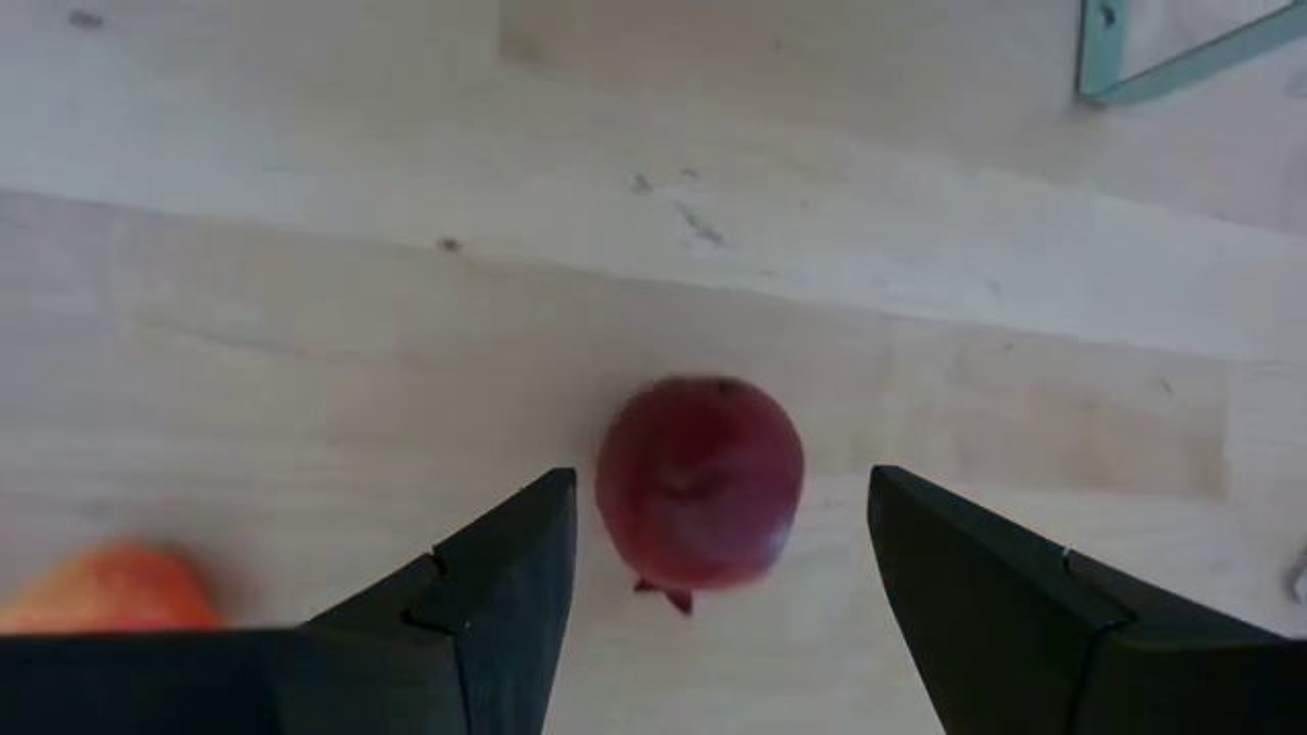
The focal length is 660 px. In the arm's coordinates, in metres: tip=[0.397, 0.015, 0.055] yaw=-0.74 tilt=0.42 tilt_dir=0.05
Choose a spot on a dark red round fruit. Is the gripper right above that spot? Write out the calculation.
Dark red round fruit: at (701, 480)
Where the gripper would land: (672, 462)
Offset right in the picture ~ 0.006 m
Offset up in the picture ~ -0.004 m
Picture right, in the arm's axes = (cos(yaw), sin(yaw)) = (cos(-0.74), sin(-0.74)) = (0.738, -0.674)
Picture up, in the arm's axes = (-sin(yaw), cos(yaw)) = (0.674, 0.738)
Move = offset right * picture right + offset up * picture up = 0.006 * (0.738, -0.674) + (-0.004) * (0.674, 0.738) = (0.002, -0.007) m
New position = tip + move = (0.397, 0.015) + (0.002, -0.007) = (0.399, 0.008) m
Distance to move = sqrt(0.002**2 + (-0.007)**2) = 0.007 m
Lined up (within 0.02 m)? 0.007 < 0.02, so yes
